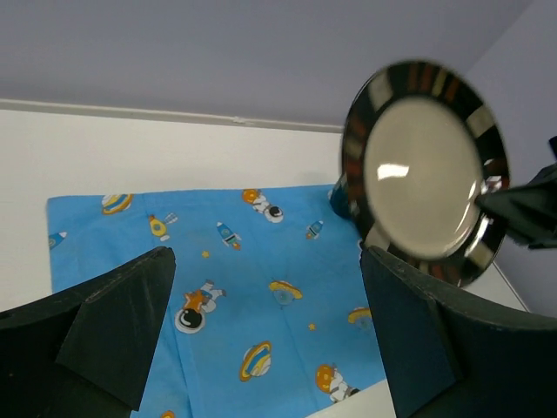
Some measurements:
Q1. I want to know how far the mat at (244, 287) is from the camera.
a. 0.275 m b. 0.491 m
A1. b

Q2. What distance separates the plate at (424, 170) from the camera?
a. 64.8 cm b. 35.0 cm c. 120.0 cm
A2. b

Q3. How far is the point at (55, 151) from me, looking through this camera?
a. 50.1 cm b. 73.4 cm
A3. a

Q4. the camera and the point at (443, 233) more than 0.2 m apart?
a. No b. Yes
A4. b

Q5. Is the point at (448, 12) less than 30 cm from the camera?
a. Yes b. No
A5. b

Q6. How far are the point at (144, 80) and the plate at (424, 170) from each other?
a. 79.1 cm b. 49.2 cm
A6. b

